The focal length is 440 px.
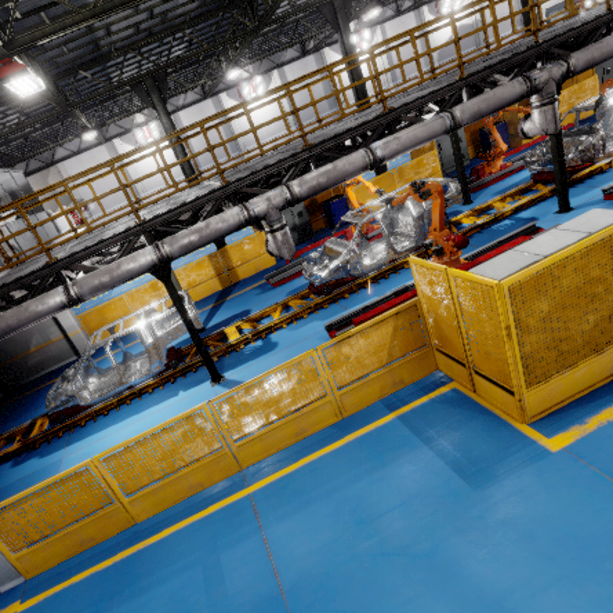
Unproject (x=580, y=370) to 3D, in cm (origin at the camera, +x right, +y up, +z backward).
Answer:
(376, -93, -658)

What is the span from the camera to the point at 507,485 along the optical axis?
572 centimetres

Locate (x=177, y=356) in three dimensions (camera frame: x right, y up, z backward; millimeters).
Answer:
(-3724, -1463, -12168)

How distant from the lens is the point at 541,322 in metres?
6.10

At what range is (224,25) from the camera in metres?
18.9

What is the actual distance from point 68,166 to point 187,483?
28.4 metres

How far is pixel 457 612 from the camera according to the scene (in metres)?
4.54

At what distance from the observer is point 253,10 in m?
16.6

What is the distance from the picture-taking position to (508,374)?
6370mm

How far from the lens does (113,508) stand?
22.6ft

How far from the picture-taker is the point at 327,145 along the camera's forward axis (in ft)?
33.2

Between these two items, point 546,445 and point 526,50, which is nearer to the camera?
point 546,445

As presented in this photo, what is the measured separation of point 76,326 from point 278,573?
13423 mm

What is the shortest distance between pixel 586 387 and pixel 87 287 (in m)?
8.73

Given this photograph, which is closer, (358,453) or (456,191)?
(358,453)

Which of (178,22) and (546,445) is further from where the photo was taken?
(178,22)

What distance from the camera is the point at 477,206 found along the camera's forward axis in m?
14.9

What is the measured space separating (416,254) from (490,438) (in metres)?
7.45

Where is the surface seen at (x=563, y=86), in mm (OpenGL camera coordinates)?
(11686, 10072, -22499)

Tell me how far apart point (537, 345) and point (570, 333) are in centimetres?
42

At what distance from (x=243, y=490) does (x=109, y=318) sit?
1191 cm

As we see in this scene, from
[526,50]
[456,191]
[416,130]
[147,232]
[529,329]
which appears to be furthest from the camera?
[456,191]

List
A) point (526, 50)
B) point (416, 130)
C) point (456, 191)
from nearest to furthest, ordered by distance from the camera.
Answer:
point (416, 130), point (526, 50), point (456, 191)
